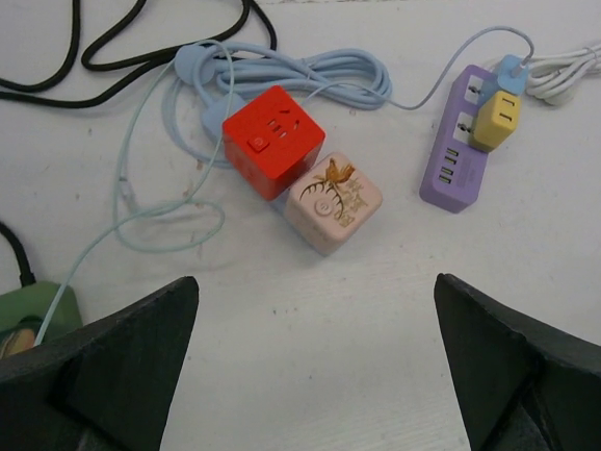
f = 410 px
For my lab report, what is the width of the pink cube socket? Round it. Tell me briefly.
Maybe 0.07 m.
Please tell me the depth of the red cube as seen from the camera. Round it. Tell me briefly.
Looks like 0.30 m.
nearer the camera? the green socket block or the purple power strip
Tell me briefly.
Closer: the green socket block
